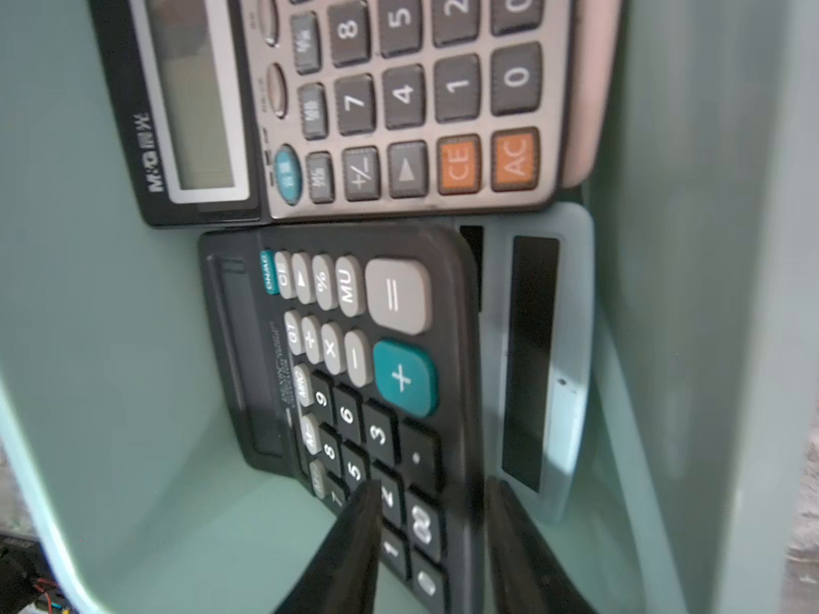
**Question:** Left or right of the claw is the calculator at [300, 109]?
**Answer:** From the hand's current position, the calculator at [300, 109] is to the left.

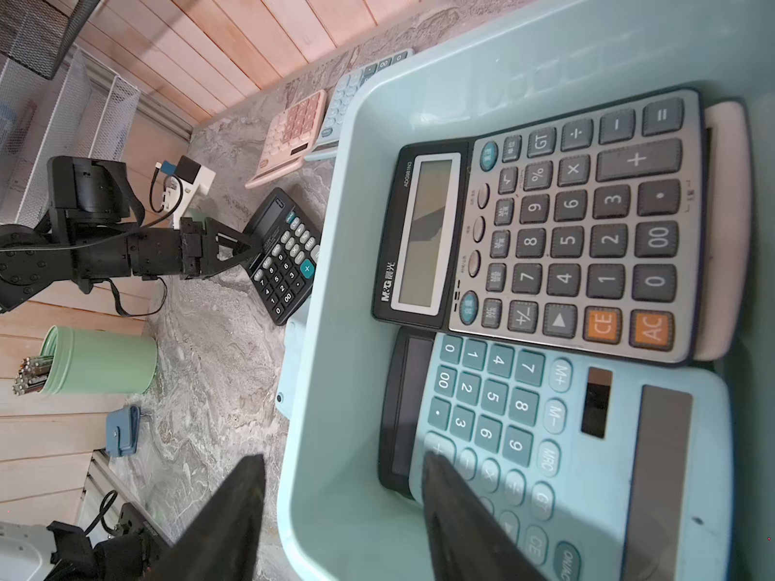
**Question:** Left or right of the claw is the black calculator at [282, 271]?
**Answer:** From the hand's current position, the black calculator at [282, 271] is to the left.

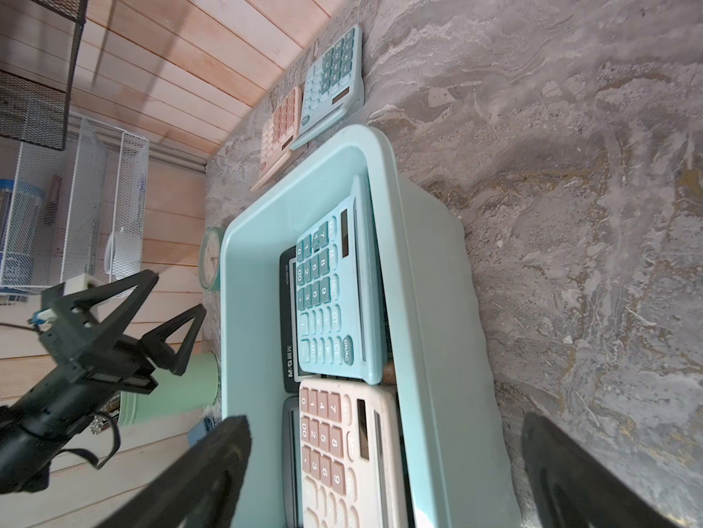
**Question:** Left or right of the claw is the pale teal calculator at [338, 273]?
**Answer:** From the hand's current position, the pale teal calculator at [338, 273] is to the left.

